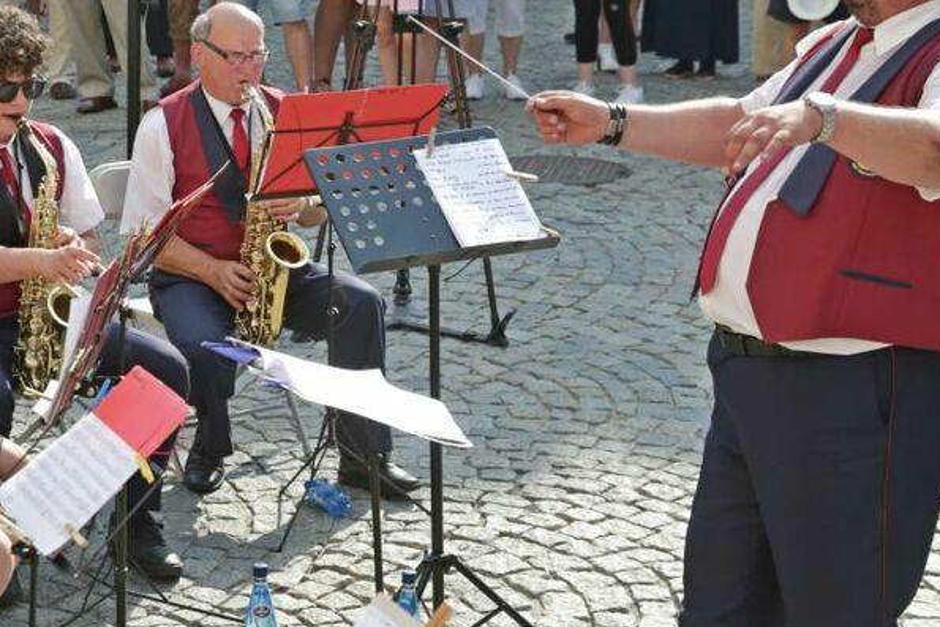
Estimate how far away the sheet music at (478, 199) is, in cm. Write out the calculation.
Opposite edges: (413, 153), (542, 238)
Real span: about 38.7 cm
Span in the image = sqrt((542 - 413)^2 + (238 - 153)^2) = 154 px
Focal length: about 2120 px
Depth = focal length * real span / span in the image = 2120 * 38.7 / 154 = 532.8 cm
